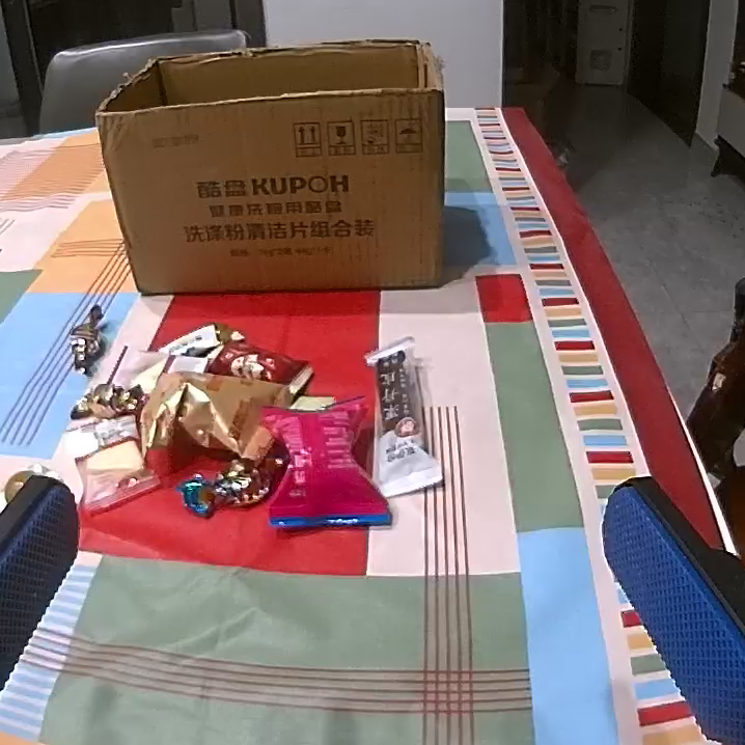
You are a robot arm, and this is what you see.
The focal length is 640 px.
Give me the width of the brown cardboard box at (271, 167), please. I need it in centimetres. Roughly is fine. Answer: I'd say 23 centimetres.
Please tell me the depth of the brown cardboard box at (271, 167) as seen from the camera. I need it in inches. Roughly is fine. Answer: Around 16 inches.
